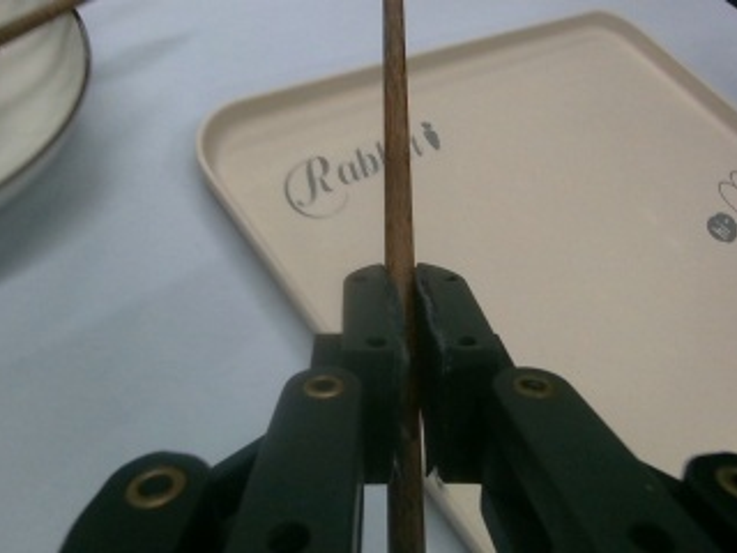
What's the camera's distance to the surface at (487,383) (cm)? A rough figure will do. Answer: 8 centimeters
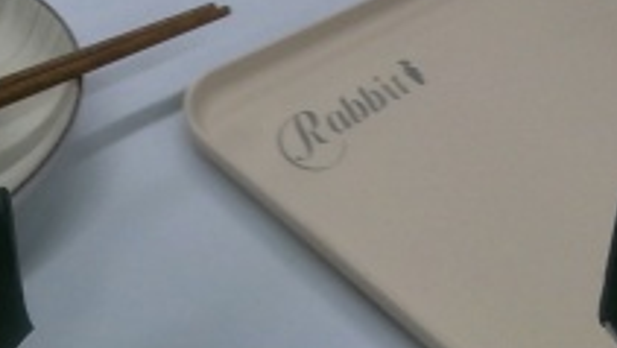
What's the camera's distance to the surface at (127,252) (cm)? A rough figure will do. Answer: 22 centimeters
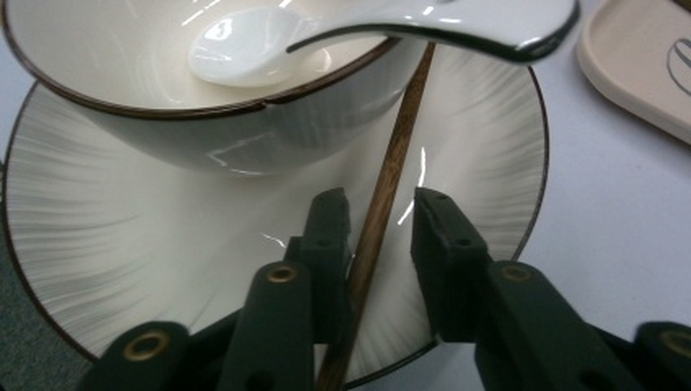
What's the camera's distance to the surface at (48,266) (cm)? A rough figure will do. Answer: 11 centimeters
